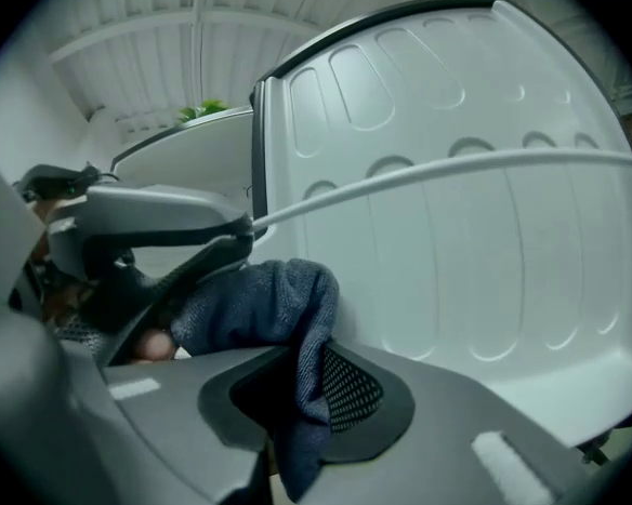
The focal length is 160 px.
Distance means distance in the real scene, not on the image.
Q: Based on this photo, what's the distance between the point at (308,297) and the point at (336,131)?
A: 5.8 in.
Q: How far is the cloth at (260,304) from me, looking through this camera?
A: 3.7 in.
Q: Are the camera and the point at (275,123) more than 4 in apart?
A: Yes.
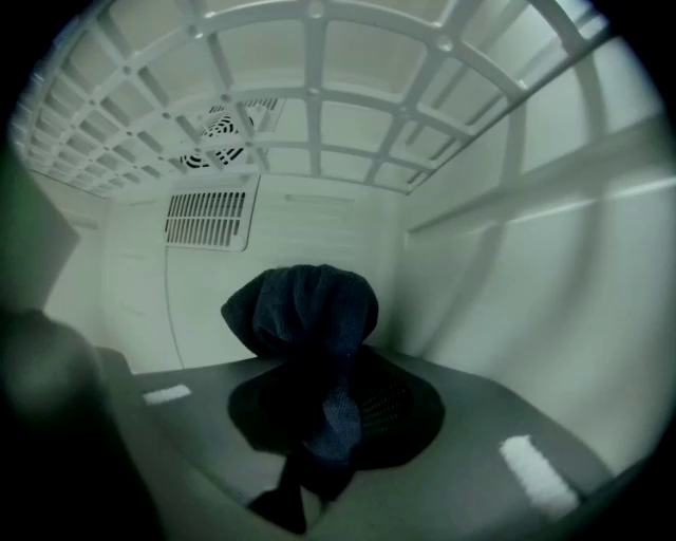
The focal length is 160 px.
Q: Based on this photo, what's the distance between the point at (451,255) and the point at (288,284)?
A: 3.4 in.
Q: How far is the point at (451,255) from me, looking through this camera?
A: 2.4 in.
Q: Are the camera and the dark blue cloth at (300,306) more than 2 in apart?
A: Yes.
